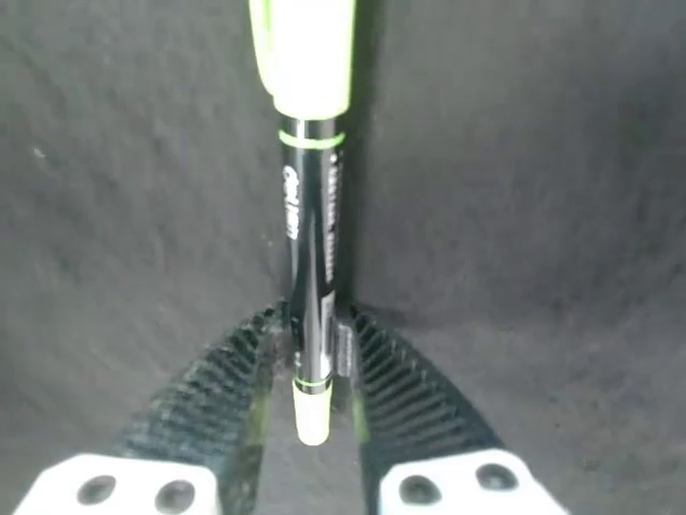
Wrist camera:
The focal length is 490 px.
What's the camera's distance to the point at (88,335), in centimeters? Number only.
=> 13.7
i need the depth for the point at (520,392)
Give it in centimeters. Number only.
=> 13.5
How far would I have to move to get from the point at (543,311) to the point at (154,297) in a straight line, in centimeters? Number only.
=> 9.6
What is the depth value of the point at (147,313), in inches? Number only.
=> 5.1
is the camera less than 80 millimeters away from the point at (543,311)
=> No
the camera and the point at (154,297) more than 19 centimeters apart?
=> No
